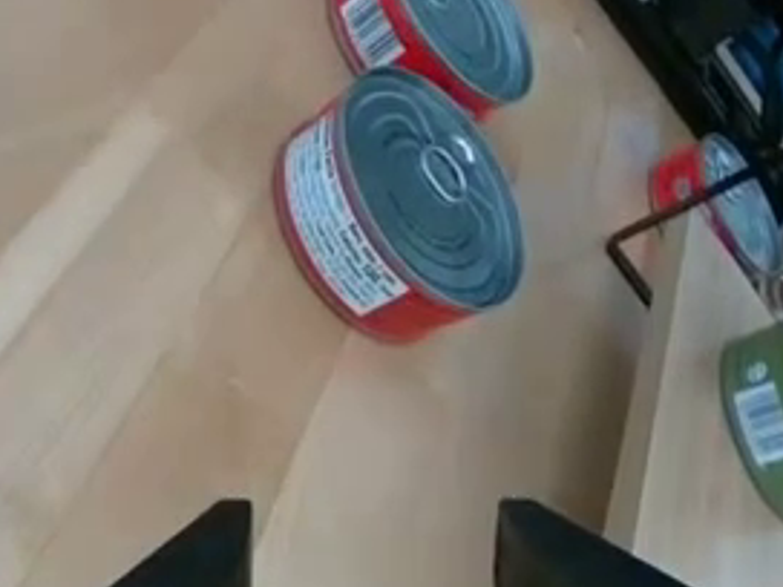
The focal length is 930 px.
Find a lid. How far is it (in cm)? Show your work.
Position in the image: (427, 176)
Endpoints: (387, 71), (476, 308)
Apparent size = √((476 − 387)² + (308 − 71)²) = 253 px
Actual size ≈ 8.5 cm
Depth = focal length × actual size ÷ apparent size = 930 × 8.5 ÷ 253 = 31.2 cm
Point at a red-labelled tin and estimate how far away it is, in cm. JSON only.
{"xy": [421, 7], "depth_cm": 34.2}
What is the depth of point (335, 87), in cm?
34.1
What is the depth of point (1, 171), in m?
0.229
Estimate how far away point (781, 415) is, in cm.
34.7
